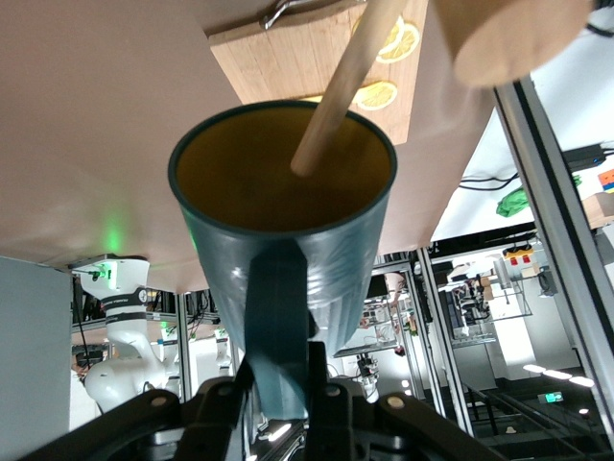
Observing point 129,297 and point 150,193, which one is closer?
point 150,193

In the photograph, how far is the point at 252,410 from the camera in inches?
5.12

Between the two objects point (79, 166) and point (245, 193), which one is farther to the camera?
point (79, 166)

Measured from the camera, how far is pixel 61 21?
0.36 meters

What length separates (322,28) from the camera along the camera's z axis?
402mm

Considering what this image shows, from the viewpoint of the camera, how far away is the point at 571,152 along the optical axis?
916mm

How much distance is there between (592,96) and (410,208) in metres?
0.52

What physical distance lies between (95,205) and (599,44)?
91.4cm

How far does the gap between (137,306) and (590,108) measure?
3.952 ft

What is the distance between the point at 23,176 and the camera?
0.61m

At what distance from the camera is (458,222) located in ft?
4.54

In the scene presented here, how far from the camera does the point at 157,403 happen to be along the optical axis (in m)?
0.11

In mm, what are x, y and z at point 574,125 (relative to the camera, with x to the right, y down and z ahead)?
(565, -233, 788)

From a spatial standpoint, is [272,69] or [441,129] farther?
[441,129]

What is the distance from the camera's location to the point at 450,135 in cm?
72.2

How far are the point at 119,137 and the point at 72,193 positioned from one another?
8.58 inches

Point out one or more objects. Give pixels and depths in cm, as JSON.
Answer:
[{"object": "peg", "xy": [343, 84], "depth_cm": 12.3}]

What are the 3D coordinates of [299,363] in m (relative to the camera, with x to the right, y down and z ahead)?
(-0.003, 0.037, 0.108)
